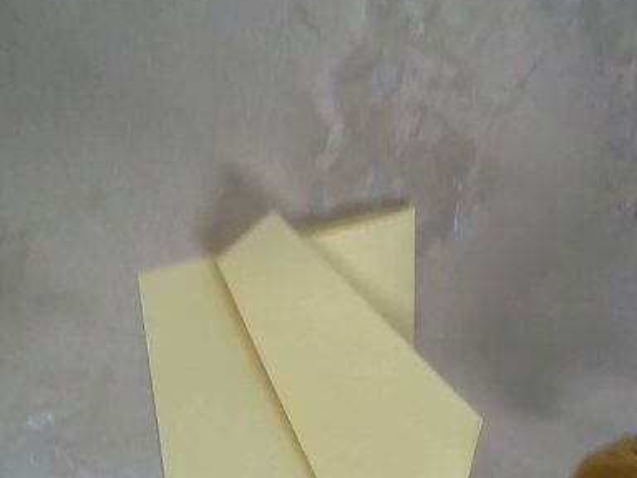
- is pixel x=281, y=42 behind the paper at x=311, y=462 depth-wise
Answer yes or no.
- No.
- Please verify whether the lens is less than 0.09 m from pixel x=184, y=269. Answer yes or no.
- No.
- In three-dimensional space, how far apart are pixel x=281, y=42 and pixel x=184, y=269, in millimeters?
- Straight line: 61 mm.
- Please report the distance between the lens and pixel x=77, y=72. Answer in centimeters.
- About 12.7 cm.
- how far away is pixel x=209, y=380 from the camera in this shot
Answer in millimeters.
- About 159 mm from the camera.
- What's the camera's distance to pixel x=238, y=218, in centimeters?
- Close to 16.0 cm.
